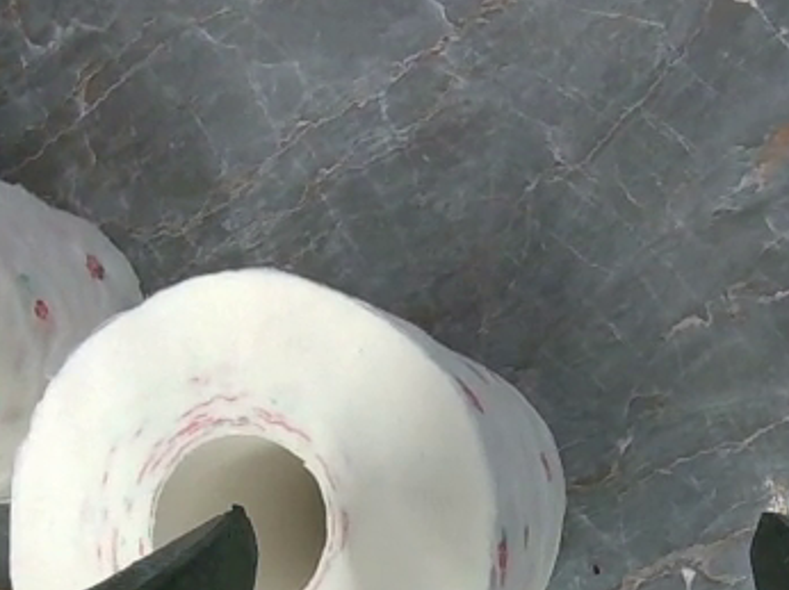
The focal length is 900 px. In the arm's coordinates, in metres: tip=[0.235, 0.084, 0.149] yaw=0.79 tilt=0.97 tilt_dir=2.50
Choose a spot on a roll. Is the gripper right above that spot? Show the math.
Roll: at (397, 479)
Spot straight below the gripper: (592, 514)
Offset right in the image: about -0.025 m
Offset up in the image: about 0.010 m
Image right, in the arm's axes = (cos(yaw), sin(yaw)) = (cos(0.79), sin(0.79)) = (0.704, 0.710)
Image up, in the arm's axes = (-sin(yaw), cos(yaw)) = (-0.710, 0.704)
Move = offset right * image right + offset up * image up = -0.025 * (0.704, 0.710) + 0.010 * (-0.710, 0.704) = (-0.025, -0.011) m
New position = tip + move = (0.235, 0.084) + (-0.025, -0.011) = (0.210, 0.073) m
Distance to move = sqrt((-0.025)^2 + (-0.011)^2) = 0.027 m
Lined up (within 0.02 m)? 0.027 >= 0.02, so no
